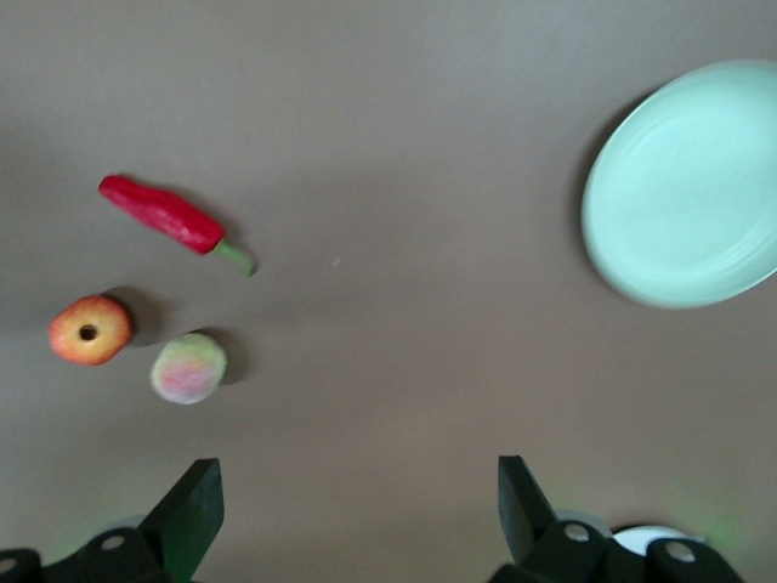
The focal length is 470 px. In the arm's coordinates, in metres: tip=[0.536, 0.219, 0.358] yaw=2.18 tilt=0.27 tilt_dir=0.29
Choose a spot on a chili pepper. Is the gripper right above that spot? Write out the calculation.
Chili pepper: at (163, 211)
Spot straight below the gripper: (406, 227)
Offset right in the image ≈ -0.241 m
Offset up in the image ≈ 0.024 m
Image right, in the arm's axes = (cos(yaw), sin(yaw)) = (cos(2.18), sin(2.18)) = (-0.572, 0.820)
Image up, in the arm's axes = (-sin(yaw), cos(yaw)) = (-0.820, -0.572)
Move = offset right × image right + offset up × image up = -0.241 × (-0.572, 0.820) + 0.024 × (-0.820, -0.572) = (0.118, -0.211) m
Target = tip + move = (0.536, 0.219) + (0.118, -0.211) = (0.654, 0.008) m
Distance to move = √(0.118² + (-0.211)²) = 0.242 m
Lined up (within 0.02 m)? 0.242 ≥ 0.02, so no
